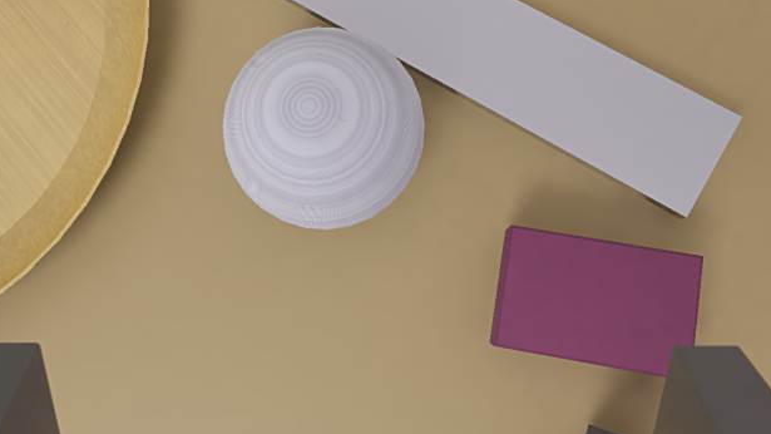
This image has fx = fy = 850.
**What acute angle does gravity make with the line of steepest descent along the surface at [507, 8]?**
90°

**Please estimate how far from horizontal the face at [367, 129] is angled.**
36°

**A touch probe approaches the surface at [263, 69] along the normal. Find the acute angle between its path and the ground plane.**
51°

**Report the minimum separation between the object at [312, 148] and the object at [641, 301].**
3 cm

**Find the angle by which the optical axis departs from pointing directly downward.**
7°

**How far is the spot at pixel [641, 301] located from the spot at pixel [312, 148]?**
10 cm

